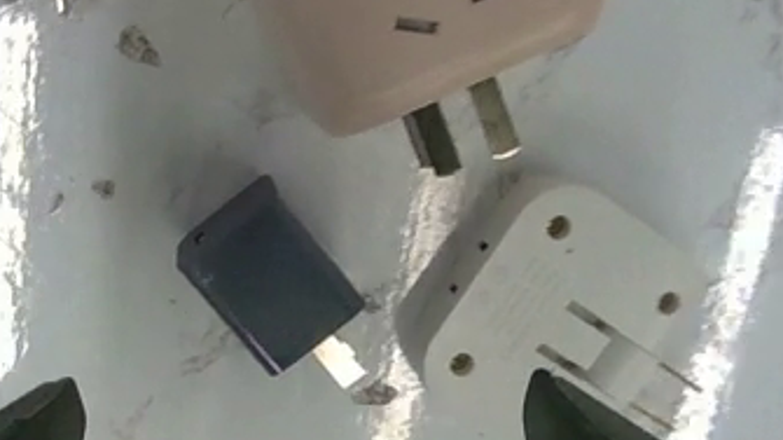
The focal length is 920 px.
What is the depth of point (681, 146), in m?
0.232
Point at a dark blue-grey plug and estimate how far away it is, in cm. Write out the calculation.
Pixel: (253, 263)
Edge pixels: (238, 335), (331, 260)
Span in pixels = sqrt((331 - 238)^2 + (335 - 260)^2) = 119 px
True span ≈ 2.6 cm
Distance = focal length * true span / span in pixels = 920 * 2.6 / 119 = 20.1 cm
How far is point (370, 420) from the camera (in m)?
0.242
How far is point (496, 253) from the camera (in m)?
0.216
